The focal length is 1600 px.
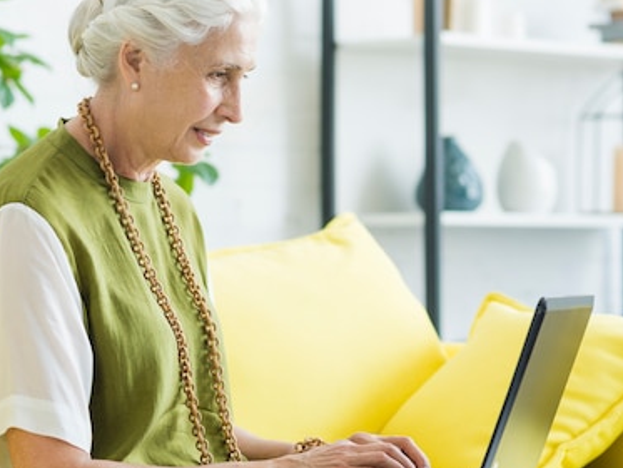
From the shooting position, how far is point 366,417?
2627 millimetres

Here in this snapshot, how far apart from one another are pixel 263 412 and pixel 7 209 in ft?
2.46

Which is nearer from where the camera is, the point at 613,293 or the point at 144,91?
the point at 144,91

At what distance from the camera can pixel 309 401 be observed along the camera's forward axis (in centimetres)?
254

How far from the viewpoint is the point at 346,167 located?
3809 millimetres

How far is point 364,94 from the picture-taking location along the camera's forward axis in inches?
151

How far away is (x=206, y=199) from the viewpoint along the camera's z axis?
3.54 metres

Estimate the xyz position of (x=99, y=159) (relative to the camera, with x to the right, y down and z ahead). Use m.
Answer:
(-0.27, -0.09, 2.01)

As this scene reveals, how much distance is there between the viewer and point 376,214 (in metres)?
3.81

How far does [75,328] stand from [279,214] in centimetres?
187

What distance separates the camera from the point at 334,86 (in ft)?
12.2

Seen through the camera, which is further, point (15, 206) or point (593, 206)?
point (593, 206)

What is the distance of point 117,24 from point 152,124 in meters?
0.13

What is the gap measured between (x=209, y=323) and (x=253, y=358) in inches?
16.7

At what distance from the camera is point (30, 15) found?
328 centimetres

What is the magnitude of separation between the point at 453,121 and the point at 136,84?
2.05 meters

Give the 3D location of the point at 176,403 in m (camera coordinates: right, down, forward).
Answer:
(-0.17, 0.21, 2.01)

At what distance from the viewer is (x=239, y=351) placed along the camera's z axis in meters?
2.50

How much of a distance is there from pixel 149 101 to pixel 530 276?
226 cm

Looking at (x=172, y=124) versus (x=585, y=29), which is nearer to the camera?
(x=172, y=124)

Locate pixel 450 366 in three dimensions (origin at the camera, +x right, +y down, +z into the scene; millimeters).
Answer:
(232, 222, 2683)
